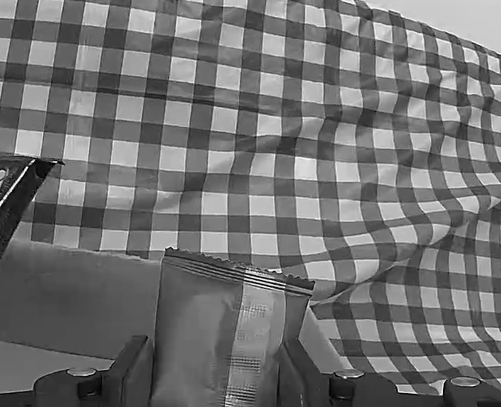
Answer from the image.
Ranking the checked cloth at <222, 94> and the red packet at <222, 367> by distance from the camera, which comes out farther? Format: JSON {"value": "checked cloth"}
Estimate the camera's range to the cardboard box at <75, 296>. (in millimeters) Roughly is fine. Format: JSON {"value_mm": 406}
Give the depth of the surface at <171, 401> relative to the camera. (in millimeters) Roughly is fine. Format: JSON {"value_mm": 134}
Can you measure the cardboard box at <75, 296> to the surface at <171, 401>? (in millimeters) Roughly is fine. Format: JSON {"value_mm": 299}
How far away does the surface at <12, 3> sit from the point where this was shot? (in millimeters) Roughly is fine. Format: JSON {"value_mm": 573}
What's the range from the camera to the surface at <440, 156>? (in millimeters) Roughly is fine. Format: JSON {"value_mm": 742}
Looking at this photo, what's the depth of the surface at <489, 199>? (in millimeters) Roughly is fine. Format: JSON {"value_mm": 707}
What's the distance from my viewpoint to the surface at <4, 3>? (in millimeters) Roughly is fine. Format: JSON {"value_mm": 570}
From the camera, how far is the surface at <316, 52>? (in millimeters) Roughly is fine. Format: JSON {"value_mm": 700}
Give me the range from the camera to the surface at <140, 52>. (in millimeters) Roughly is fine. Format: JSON {"value_mm": 622}
